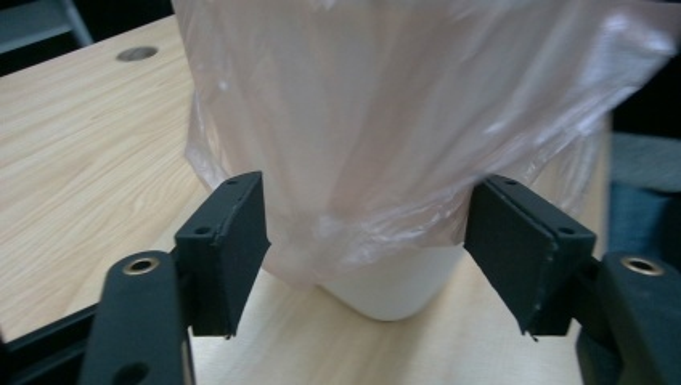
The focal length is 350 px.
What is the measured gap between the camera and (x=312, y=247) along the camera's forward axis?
0.127 metres

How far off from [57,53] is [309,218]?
7.430 ft

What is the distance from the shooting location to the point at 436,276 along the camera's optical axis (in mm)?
171

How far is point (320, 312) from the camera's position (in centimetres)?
18.1

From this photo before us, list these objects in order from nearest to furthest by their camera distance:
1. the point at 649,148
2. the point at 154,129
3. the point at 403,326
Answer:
the point at 403,326
the point at 154,129
the point at 649,148

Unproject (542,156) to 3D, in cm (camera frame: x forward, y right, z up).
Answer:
(9.7, 5.7, 1.0)

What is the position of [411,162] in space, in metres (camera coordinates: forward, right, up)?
(0.095, 0.019, 0.008)

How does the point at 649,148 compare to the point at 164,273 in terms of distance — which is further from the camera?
the point at 649,148

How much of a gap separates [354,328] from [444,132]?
4.71 inches

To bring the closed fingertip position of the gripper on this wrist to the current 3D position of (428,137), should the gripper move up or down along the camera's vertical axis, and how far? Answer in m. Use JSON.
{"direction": "up", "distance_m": 0.022}

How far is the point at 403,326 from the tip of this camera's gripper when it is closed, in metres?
0.088

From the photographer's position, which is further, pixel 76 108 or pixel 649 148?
pixel 649 148

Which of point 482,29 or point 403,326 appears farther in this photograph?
point 403,326

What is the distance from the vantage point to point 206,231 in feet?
0.249

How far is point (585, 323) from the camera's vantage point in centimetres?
7.1

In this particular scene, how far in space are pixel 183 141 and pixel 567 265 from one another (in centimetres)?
29.0

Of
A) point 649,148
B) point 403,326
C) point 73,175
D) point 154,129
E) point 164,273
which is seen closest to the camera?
point 164,273

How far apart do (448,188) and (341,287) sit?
0.095m

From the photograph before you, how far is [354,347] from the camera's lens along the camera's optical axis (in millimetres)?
167

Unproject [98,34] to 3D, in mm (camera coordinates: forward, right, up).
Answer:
(1859, -1302, 855)

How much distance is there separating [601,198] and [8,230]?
1.297ft

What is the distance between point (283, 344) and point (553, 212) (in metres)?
0.136

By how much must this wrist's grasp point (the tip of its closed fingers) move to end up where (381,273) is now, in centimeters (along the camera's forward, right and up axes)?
(4.0, 0.8, -2.8)

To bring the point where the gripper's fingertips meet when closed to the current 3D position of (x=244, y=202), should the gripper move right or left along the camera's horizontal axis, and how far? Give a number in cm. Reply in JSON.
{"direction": "left", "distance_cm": 3.4}

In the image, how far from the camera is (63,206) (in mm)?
242

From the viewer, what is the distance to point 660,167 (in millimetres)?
1126

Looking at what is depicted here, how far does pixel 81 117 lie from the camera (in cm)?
32.8
